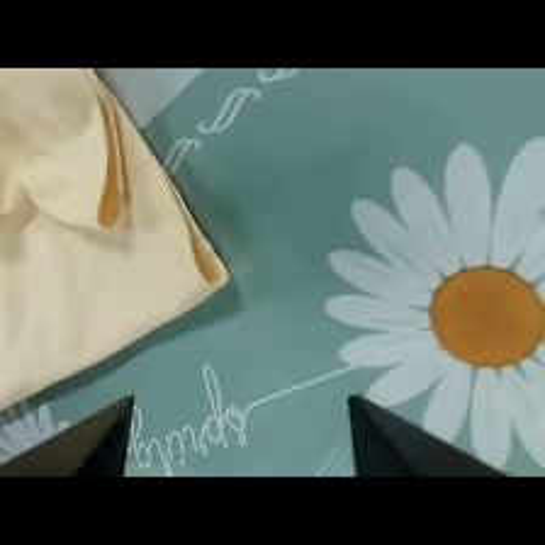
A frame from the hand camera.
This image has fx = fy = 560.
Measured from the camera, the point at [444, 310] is 0.215 meters away.
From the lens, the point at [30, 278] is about 0.330 meters away.
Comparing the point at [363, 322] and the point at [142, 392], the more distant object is the point at [142, 392].
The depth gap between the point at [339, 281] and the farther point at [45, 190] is 0.067 meters.
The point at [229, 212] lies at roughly 0.249 meters from the camera.
